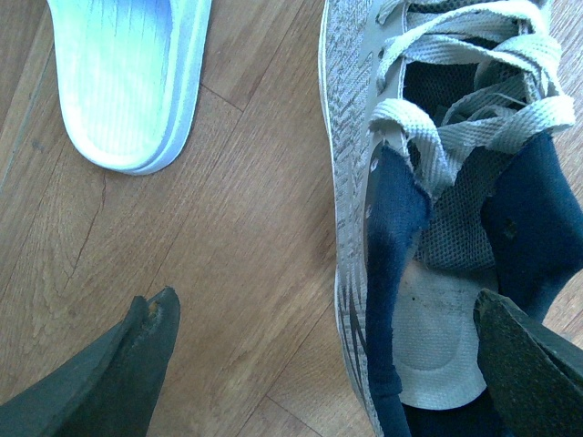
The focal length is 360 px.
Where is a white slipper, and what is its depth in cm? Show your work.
Pixel: (130, 54)
Endpoints: (59, 87), (198, 87)
Size in the image = 198 - 59 = 139 px
Actual size ≈ 8.1 cm
Depth = focal length * actual size / size in the image = 360 * 8.1 / 139 = 21.0 cm
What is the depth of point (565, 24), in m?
0.17
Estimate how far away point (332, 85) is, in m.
0.15
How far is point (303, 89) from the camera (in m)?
0.20
